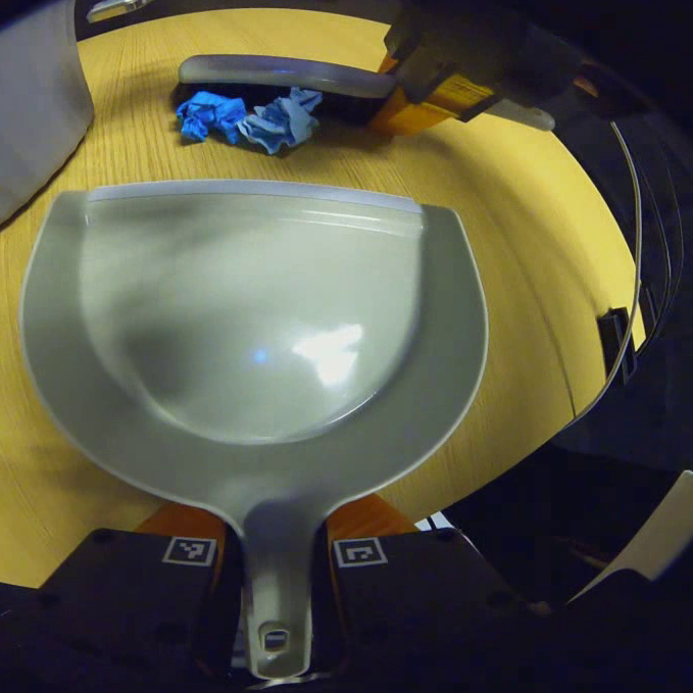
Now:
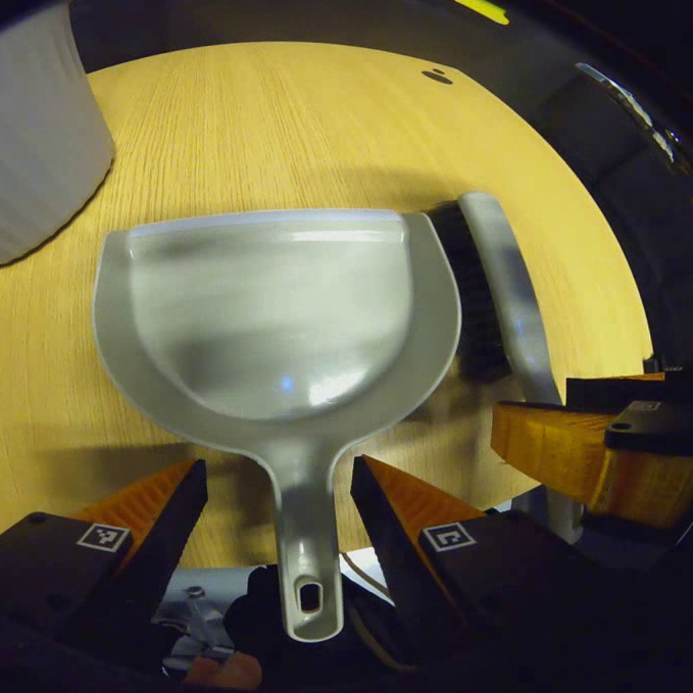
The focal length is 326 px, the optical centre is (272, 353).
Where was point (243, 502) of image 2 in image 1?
hidden
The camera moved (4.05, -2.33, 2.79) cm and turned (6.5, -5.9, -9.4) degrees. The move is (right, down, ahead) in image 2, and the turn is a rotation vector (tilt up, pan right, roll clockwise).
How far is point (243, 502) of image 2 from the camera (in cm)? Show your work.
Match in image 1: hidden, so can't triangulate
Depth ≈ 16.8 cm
